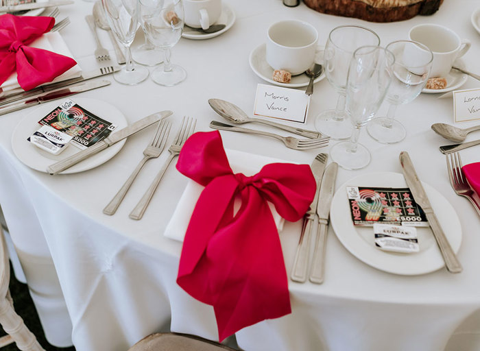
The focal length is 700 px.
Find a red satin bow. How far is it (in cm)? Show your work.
Location: (241, 238)
Endpoints: (216, 131), (241, 328)
Apparent size = sqrt((241 - 216)^2 + (328 - 131)^2) = 199 px
True size: about 24.7 cm
Distance from the camera = focal length * true size / apparent size = 700 * 24.7 / 199 = 86.9 cm
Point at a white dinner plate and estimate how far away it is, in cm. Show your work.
Location: (367, 236)
Endpoints: (330, 210), (459, 247)
Apparent size = sqrt((459 - 330)^2 + (247 - 210)^2) = 134 px
True size: about 17.2 cm
Distance from the camera = focal length * true size / apparent size = 700 * 17.2 / 134 = 89.9 cm
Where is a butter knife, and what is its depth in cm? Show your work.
Location: (308, 225)
Endpoints: (297, 281), (321, 153)
Apparent size = sqrt((321 - 297)^2 + (281 - 153)^2) = 130 px
True size: about 16.6 cm
Distance from the camera = focal length * true size / apparent size = 700 * 16.6 / 130 = 89.4 cm
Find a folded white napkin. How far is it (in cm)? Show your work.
Location: (197, 188)
Endpoints: (164, 232), (275, 158)
Apparent size = sqrt((275 - 164)^2 + (232 - 158)^2) = 133 px
True size: about 17.7 cm
Distance from the camera = focal length * true size / apparent size = 700 * 17.7 / 133 = 93.2 cm
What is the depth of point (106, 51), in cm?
121.7
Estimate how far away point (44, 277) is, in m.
1.21
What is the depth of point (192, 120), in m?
1.07
